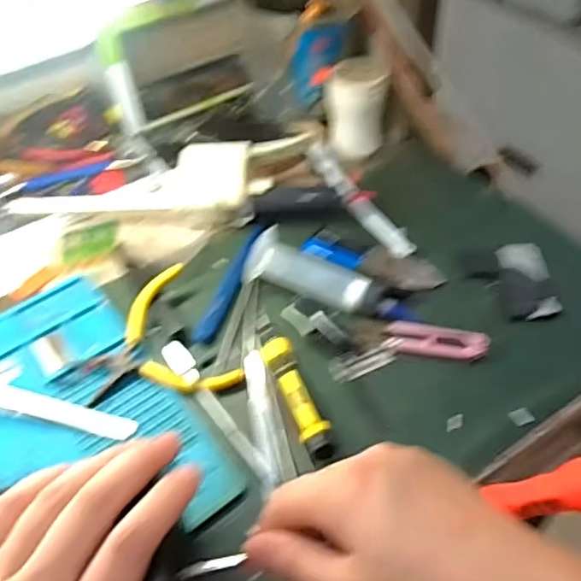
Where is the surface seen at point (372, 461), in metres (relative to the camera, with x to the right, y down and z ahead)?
(0.036, 0.076, 0.254)

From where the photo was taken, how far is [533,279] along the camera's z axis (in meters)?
0.459

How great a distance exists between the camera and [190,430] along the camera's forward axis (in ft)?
1.284

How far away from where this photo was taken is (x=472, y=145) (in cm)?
135.9

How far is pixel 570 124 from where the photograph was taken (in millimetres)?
1138

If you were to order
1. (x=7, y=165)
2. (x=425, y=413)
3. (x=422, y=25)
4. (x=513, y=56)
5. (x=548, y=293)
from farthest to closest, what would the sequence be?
(x=513, y=56)
(x=7, y=165)
(x=422, y=25)
(x=548, y=293)
(x=425, y=413)

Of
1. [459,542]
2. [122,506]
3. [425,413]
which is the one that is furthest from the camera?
[425,413]

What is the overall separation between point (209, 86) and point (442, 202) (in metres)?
0.355

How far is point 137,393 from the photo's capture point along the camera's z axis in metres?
0.413

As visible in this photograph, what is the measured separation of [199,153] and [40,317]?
0.653 feet

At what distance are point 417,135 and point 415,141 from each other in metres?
0.013

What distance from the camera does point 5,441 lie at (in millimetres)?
392

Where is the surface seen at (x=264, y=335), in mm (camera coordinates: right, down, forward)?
(-20, 34, 438)

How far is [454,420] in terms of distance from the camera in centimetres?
38.4

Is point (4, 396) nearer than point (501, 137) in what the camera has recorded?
Yes

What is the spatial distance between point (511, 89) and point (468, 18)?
178 millimetres

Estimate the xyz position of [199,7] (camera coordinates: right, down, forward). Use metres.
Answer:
(-0.090, -0.281, 0.571)

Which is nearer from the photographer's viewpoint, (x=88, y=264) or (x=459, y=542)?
(x=459, y=542)

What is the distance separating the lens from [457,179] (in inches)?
21.58

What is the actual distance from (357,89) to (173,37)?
1.253ft

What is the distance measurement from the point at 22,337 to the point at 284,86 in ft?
1.134

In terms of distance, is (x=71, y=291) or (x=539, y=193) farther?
(x=539, y=193)

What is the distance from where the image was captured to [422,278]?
1.538ft
